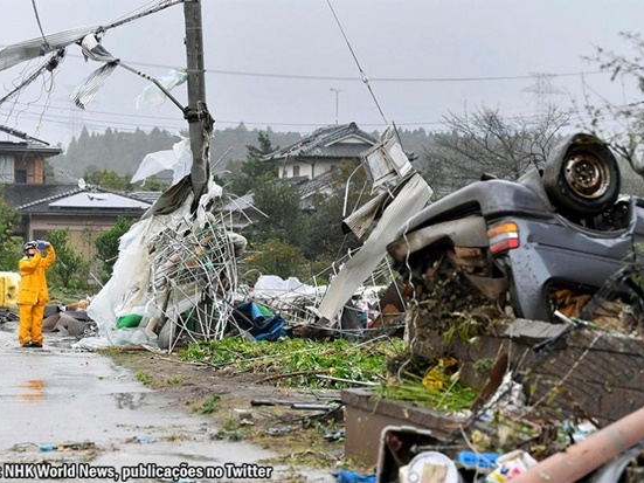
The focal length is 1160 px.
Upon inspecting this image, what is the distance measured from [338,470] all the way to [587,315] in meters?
1.85

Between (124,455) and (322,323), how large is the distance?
401 inches

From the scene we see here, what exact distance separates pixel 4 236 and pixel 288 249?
18061 mm

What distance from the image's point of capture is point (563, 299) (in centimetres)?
768

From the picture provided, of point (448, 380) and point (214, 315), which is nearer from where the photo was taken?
point (448, 380)

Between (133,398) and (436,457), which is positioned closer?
(436,457)

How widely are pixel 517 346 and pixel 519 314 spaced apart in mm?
543

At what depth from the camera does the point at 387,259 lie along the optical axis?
1733 cm

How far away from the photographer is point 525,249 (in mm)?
7571

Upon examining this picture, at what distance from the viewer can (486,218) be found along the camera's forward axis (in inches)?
307

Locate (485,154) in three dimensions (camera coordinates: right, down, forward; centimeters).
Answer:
(462, -244, 3286)

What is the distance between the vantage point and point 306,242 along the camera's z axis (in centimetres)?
3872

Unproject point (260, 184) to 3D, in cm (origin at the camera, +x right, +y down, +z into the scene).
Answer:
(-238, -220, 4465)

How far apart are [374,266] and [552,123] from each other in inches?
725

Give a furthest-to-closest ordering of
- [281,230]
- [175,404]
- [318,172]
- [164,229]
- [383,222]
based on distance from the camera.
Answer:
[318,172]
[281,230]
[164,229]
[383,222]
[175,404]

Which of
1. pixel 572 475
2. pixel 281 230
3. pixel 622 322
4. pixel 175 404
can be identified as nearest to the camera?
pixel 572 475

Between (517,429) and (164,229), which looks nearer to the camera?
(517,429)

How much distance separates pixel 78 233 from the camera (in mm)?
59769

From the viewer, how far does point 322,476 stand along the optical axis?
283 inches

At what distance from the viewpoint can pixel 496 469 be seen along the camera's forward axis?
5691 mm

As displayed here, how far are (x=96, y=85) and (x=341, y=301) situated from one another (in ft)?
22.9

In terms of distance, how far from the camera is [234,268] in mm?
18683

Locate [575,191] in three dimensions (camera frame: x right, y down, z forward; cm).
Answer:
(173, -34, 796)
